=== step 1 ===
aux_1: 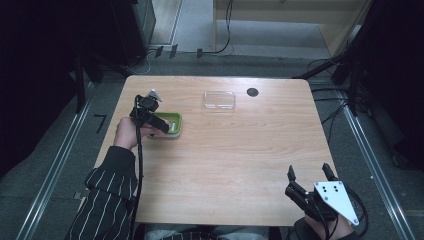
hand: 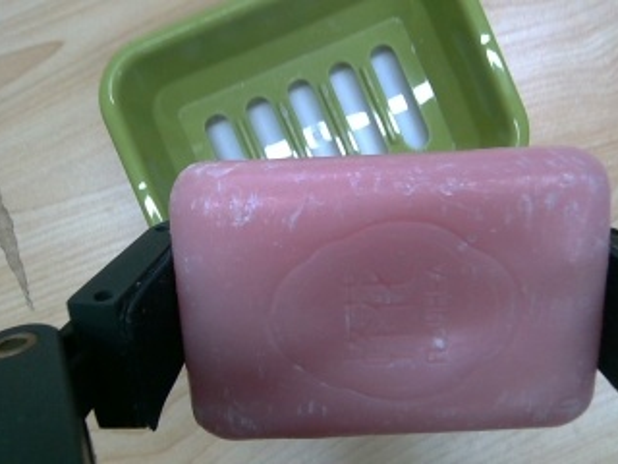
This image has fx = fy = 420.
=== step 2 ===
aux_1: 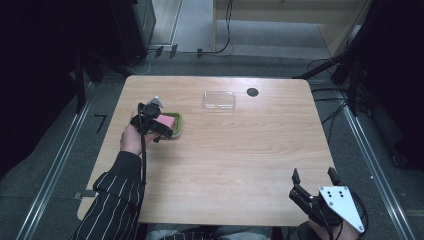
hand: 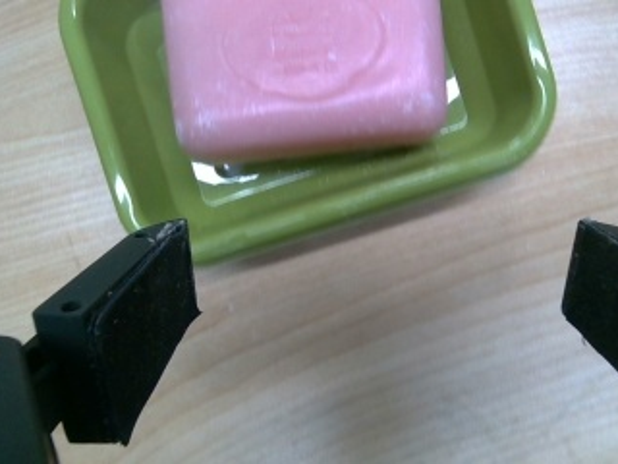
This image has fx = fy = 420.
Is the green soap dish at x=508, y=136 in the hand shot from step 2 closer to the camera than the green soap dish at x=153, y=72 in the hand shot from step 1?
Yes.

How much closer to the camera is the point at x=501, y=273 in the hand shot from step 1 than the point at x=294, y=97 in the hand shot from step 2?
0.039 metres.

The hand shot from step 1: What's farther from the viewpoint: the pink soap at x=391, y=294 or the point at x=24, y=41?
The point at x=24, y=41.

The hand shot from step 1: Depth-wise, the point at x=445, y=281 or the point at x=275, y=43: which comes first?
The point at x=445, y=281.

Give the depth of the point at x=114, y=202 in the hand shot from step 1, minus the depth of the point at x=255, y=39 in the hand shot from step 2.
0.067 metres.

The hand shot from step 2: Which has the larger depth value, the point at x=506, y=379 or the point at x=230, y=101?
The point at x=506, y=379.

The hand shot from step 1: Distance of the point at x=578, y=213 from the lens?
0.068 metres.

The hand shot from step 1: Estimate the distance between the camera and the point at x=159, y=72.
0.149 metres.

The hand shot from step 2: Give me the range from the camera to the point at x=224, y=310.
0.156 metres.

